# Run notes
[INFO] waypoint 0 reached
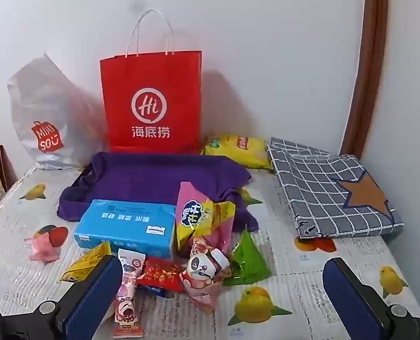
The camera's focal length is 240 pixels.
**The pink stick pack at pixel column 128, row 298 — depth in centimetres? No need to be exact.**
25 cm

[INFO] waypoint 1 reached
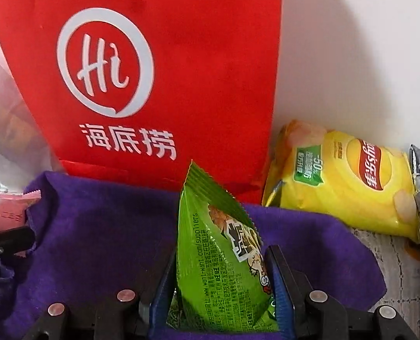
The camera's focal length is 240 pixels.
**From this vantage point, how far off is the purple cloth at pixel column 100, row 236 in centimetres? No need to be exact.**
22 cm

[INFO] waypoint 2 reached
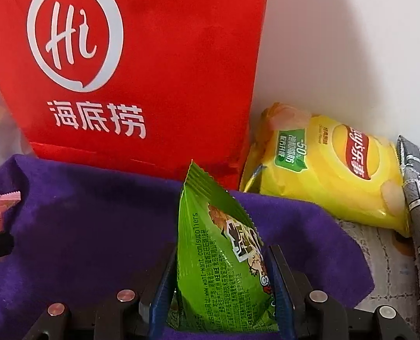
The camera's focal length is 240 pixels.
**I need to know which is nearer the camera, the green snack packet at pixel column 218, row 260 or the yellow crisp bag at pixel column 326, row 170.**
the green snack packet

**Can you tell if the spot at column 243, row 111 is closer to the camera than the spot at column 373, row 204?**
yes

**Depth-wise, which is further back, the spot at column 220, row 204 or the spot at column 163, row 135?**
the spot at column 163, row 135

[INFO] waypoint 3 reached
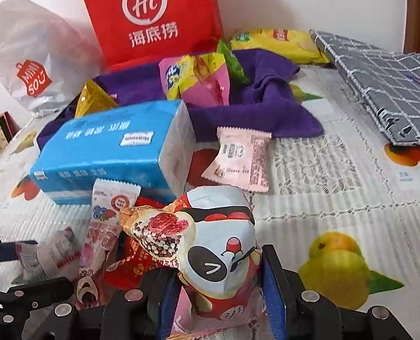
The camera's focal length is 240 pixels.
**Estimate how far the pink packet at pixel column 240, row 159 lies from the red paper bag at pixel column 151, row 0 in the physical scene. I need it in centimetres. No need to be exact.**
33 cm

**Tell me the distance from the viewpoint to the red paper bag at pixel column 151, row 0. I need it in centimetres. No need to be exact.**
32 cm

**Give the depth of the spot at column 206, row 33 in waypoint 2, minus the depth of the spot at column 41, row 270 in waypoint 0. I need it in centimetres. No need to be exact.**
-20 cm

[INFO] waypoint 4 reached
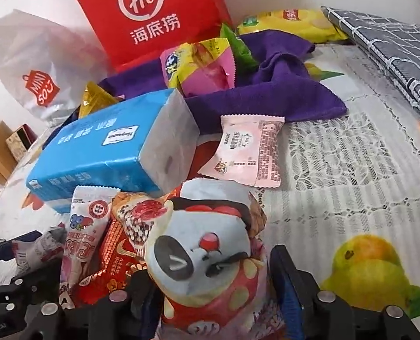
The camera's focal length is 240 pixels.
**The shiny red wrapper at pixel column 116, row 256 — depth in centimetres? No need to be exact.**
12 cm

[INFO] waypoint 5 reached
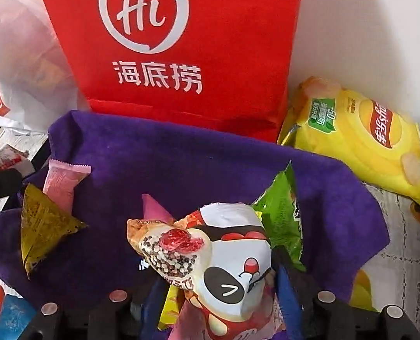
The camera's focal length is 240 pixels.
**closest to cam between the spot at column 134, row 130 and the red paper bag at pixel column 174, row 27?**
the red paper bag at pixel column 174, row 27

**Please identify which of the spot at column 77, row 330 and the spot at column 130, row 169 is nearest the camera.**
the spot at column 77, row 330

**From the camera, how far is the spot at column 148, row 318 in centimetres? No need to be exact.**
7 cm

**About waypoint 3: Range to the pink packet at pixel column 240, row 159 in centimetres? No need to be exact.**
20 cm

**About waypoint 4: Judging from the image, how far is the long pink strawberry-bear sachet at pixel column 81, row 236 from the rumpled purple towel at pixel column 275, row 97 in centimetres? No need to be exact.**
18 cm

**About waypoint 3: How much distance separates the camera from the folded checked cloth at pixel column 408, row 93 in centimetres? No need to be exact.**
24 cm

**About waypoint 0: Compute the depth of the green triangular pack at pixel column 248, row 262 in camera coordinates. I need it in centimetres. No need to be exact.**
30 cm

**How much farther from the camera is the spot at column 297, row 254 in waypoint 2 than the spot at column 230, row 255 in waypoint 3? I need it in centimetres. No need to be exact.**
8 cm

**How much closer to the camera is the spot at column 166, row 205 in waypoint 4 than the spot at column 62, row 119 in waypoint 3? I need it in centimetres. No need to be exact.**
24 cm

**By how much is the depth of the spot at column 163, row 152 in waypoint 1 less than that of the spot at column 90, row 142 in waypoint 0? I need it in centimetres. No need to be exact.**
38 cm

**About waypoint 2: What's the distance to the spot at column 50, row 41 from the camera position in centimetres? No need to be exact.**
11 cm

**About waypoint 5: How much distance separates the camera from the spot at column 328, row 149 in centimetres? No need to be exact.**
20 cm

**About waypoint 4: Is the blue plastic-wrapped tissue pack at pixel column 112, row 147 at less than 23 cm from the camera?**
yes

